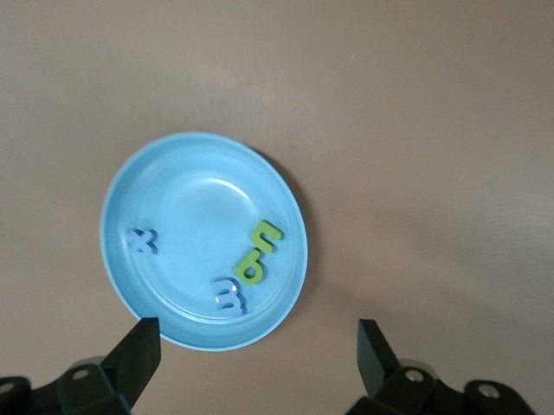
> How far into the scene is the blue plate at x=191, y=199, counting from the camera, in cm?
31.5
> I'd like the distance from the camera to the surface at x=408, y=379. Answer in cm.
10.3
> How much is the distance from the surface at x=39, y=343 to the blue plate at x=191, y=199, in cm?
26.7
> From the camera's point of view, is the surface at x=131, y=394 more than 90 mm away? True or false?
True.
